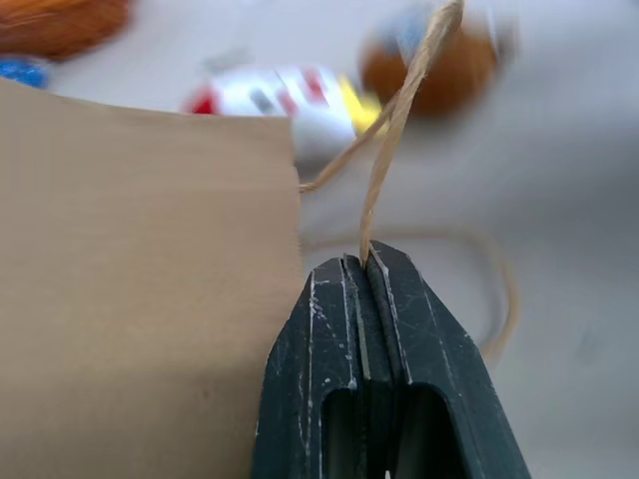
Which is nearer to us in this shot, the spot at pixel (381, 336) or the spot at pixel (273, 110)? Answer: The spot at pixel (381, 336) is nearer the lens.
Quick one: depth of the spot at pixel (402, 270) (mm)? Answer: Roughly 75 mm from the viewpoint.
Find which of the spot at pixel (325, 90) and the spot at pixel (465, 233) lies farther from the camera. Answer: The spot at pixel (325, 90), by depth.
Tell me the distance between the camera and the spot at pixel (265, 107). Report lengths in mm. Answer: About 237 mm from the camera.
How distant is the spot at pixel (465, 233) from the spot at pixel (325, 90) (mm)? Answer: I get 123 mm.
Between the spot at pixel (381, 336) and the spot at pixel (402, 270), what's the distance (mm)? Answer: Approximately 15 mm.
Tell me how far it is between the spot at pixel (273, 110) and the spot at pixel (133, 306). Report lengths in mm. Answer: Looks like 162 mm.
